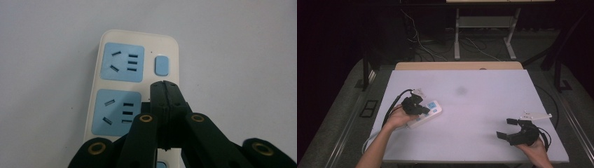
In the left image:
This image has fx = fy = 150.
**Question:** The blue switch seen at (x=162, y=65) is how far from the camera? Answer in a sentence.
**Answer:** The estimated depth of the blue switch seen at (x=162, y=65) from the camera is 13.1 centimetres.

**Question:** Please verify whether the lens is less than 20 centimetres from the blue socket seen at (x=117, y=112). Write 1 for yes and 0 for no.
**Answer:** 1

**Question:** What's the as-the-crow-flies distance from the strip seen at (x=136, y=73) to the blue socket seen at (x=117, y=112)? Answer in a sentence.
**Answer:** The distance of the strip seen at (x=136, y=73) from the blue socket seen at (x=117, y=112) is about 3.4 centimetres.

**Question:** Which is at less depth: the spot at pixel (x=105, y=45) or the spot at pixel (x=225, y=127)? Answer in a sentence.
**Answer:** The spot at pixel (x=105, y=45) and the spot at pixel (x=225, y=127) differ in depth, and the closer of them is the spot at pixel (x=105, y=45).

